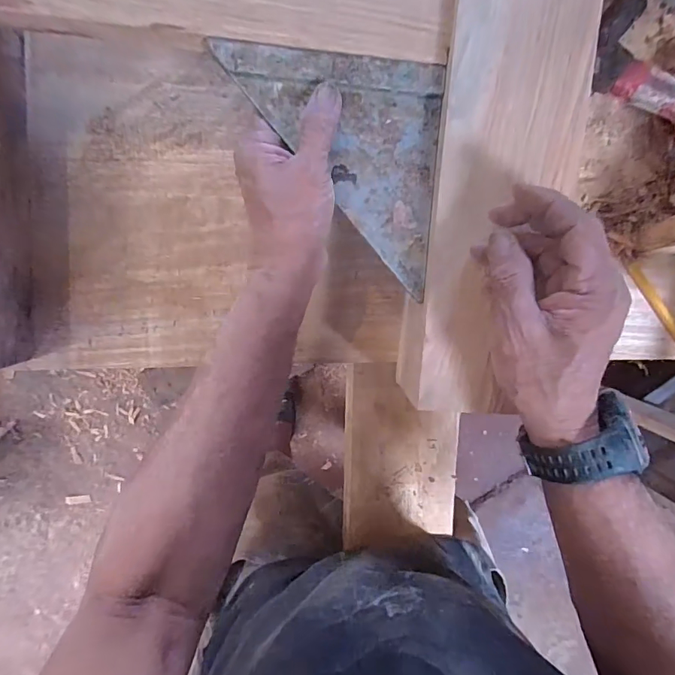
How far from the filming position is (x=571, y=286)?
255 millimetres

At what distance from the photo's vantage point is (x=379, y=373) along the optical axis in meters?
0.483

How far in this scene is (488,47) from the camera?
29.6 centimetres

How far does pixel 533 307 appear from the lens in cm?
26.4

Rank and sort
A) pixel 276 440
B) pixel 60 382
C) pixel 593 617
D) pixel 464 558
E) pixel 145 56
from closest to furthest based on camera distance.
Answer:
pixel 593 617 → pixel 145 56 → pixel 464 558 → pixel 276 440 → pixel 60 382

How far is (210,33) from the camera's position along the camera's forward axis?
296mm

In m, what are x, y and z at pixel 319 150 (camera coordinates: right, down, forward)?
(-0.012, -0.125, 0.292)

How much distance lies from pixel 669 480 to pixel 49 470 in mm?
1546

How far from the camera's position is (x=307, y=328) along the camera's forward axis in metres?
0.411

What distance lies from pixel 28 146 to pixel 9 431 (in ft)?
3.520

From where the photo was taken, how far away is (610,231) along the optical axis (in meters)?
0.418

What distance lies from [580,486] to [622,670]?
0.451 feet

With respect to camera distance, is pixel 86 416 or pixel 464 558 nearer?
pixel 464 558

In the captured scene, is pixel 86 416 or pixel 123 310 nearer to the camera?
pixel 123 310

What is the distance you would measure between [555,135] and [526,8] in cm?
8.5

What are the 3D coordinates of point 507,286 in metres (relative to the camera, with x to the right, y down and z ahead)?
(0.105, -0.032, 0.270)

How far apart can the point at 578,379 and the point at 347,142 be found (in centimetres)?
22.2

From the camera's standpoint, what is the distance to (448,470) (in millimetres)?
503

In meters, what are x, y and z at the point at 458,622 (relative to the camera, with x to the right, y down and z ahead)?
(0.074, 0.175, 0.268)

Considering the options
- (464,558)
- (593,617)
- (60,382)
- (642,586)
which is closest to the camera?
(642,586)

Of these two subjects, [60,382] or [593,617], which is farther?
[60,382]

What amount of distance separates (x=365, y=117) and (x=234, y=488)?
0.276m

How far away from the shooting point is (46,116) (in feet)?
1.217
